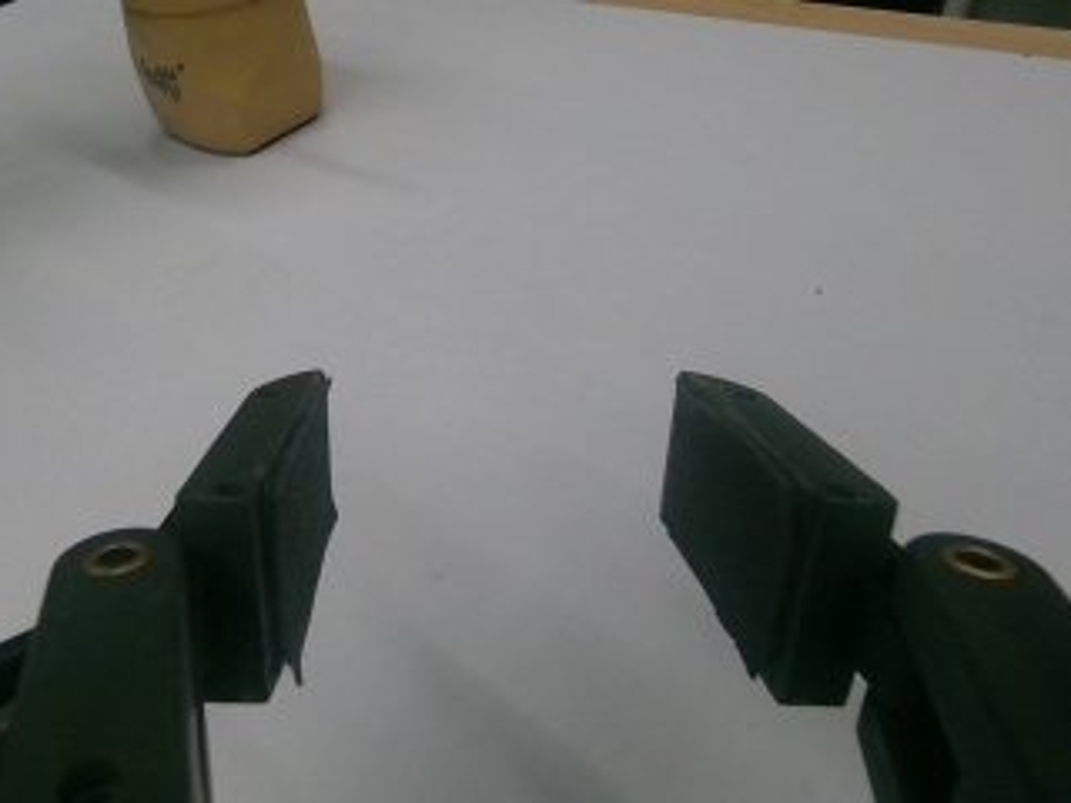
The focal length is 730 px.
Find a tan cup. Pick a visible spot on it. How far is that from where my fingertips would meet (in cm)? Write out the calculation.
Where the fingertips would meet: at (494, 457), depth ~ 11.2 cm
Tan cup: at (222, 51), depth ~ 28.1 cm
Forward = object depth - fingertip depth = 28.1 - 11.2 = 16.9 cm
Right of the fingertips ~ -9.2 cm
Down from the fingertips ~ -14.5 cm
Distance = sqrt(forward**2 + right**2 + down**2) = sqrt(16.9**2 + (-9.2)**2 + (-14.5)**2) = 24.1 cm
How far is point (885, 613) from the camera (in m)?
0.072
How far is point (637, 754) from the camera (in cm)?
12.8
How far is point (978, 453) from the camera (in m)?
0.163
